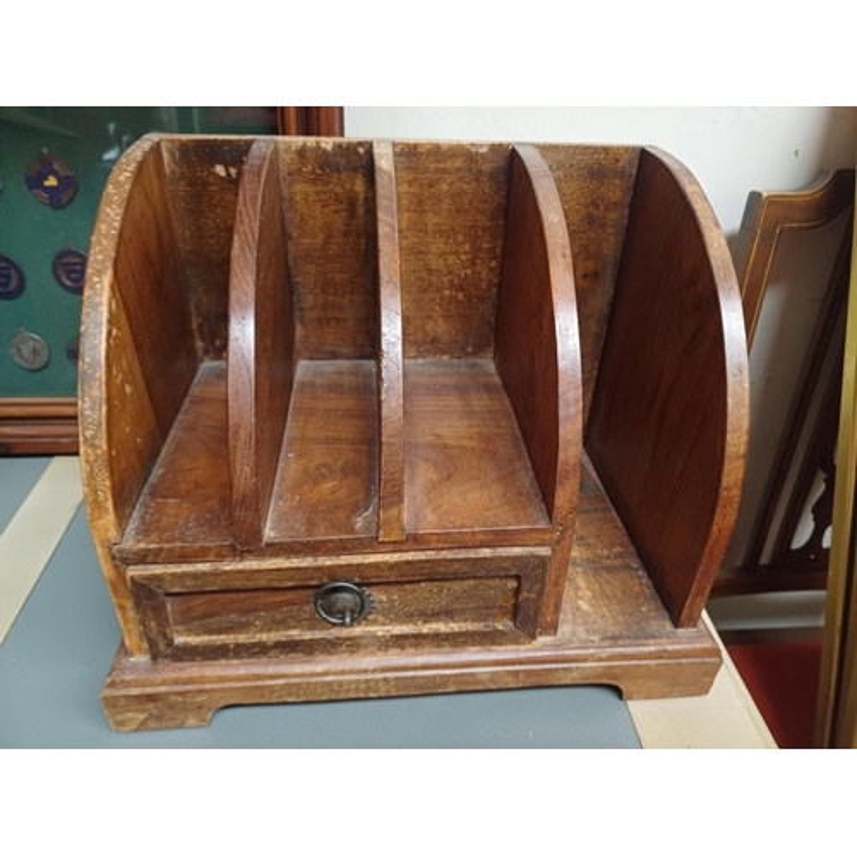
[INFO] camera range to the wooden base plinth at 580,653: 60 cm
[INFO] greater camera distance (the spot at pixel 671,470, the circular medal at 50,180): the circular medal at 50,180
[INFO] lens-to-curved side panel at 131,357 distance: 56 cm
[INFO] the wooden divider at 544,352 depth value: 58 cm
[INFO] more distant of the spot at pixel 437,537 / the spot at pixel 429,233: the spot at pixel 429,233
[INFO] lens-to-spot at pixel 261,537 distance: 54 cm
